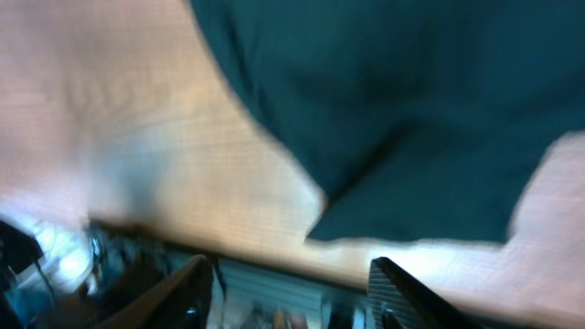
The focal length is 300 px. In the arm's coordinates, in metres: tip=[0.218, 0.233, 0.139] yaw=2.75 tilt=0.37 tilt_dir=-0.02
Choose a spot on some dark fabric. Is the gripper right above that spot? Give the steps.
Dark fabric: at (417, 95)
Going straight down, the gripper lands at: (361, 108)
Error right in the picture ≈ 0.035 m
Error up in the picture ≈ 0.015 m
Picture right, in the arm's axes = (cos(yaw), sin(yaw)) = (cos(2.75), sin(2.75)) = (-0.924, 0.382)
Picture up, in the arm's axes = (-sin(yaw), cos(yaw)) = (-0.382, -0.924)
Move = error right × picture right + error up × picture up = 0.035 × (-0.924, 0.382) + 0.015 × (-0.382, -0.924) = (-0.038, 0.000) m
Goal = tip + move = (0.218, 0.233) + (-0.038, 0.000) = (0.180, 0.233) m
Length of the move = √((-0.038)² + 0.000²) = 0.038 m
Lined up (within 0.02 m)? 0.038 ≥ 0.02, so no
